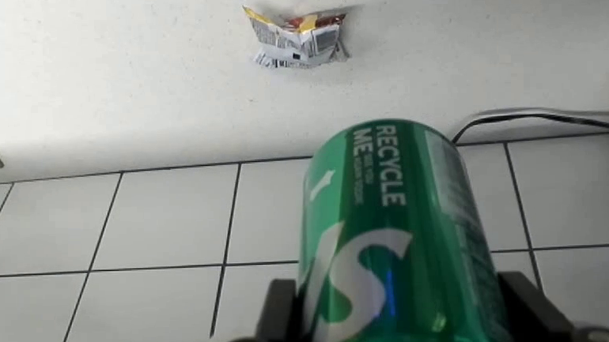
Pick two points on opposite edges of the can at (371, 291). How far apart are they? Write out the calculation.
Real size: about 5.1 cm
Endpoints: (301, 307), (492, 264)
Size in pixels = sqrt((492 - 301)^2 + (307 - 264)^2) = 196 px
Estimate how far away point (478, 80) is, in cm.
78.0
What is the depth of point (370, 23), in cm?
72.1
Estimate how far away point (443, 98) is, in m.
0.808
